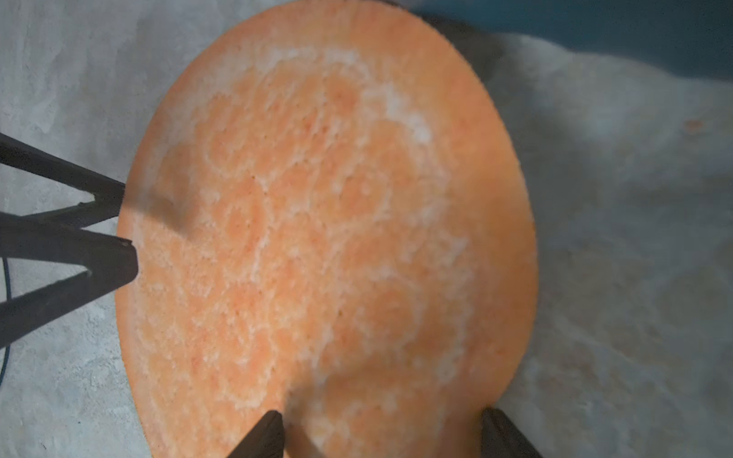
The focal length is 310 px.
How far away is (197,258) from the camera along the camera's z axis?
128 mm

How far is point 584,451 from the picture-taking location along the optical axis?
3.15 inches

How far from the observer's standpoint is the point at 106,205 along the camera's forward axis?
17.9cm

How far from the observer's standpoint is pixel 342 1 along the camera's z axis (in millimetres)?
100

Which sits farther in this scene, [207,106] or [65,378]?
[65,378]

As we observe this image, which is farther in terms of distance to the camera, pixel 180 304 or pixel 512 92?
pixel 180 304

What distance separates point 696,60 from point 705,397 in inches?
3.07

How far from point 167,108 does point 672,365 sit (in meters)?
0.20

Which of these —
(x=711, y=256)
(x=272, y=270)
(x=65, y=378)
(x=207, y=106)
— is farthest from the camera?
(x=65, y=378)

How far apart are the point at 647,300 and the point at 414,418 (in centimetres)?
6.9

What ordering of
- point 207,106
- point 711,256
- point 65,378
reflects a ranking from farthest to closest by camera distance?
point 65,378 > point 207,106 > point 711,256

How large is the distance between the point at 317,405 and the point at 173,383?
8.1 centimetres

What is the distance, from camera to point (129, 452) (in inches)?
7.34

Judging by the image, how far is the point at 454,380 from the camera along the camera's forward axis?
81 millimetres

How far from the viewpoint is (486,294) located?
0.262 feet

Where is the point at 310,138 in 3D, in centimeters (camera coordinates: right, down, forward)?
(-1.8, -2.7, 10.2)

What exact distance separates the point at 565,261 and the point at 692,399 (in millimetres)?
42

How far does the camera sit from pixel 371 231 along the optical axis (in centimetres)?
9.1

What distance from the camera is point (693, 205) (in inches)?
2.84

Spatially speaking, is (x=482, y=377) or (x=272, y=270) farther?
(x=272, y=270)

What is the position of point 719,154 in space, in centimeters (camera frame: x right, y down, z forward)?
(8.6, -1.7, 7.0)

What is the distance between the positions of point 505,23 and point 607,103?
0.04m

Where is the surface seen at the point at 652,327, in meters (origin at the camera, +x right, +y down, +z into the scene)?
(0.075, 0.024, 0.075)
